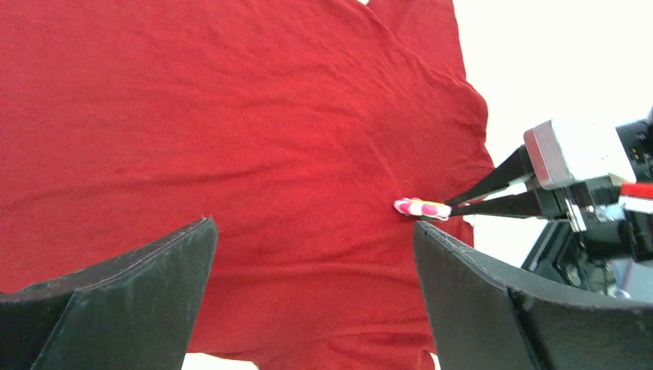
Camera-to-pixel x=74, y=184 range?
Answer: 25.5 cm.
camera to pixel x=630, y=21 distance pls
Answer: 59.1 cm.
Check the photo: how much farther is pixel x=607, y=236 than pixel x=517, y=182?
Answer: 21.2 cm.
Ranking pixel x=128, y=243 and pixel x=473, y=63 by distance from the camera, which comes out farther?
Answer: Pixel x=473, y=63.
